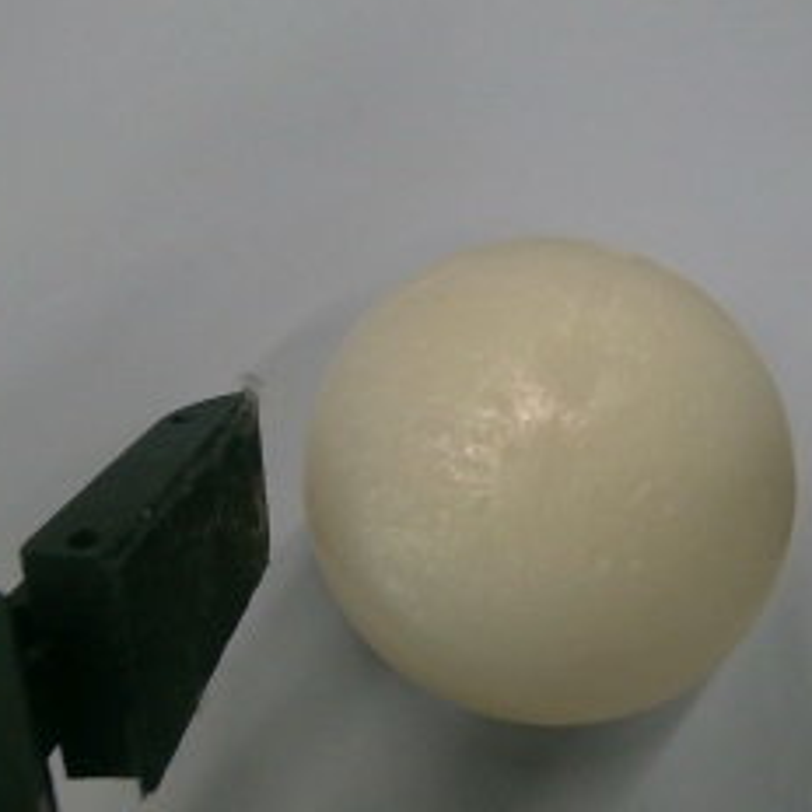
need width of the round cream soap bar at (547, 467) 6.3 cm
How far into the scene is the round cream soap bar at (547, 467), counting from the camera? 9.3 cm
